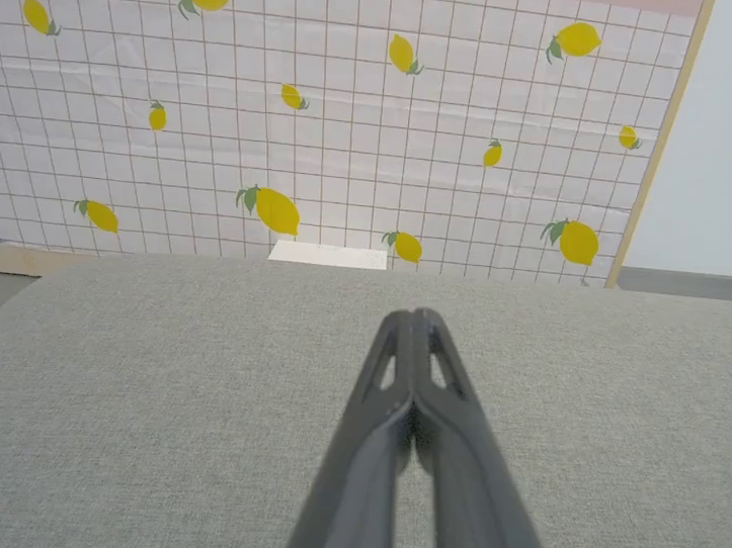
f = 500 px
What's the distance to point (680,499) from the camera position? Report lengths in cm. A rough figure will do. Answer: ~24cm
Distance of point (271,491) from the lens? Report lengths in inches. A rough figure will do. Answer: ~9in
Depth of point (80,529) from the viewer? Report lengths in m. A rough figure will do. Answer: ~0.22m
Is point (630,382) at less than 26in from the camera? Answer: Yes
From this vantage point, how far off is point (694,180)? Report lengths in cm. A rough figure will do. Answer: ~99cm
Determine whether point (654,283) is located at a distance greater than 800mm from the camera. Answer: Yes
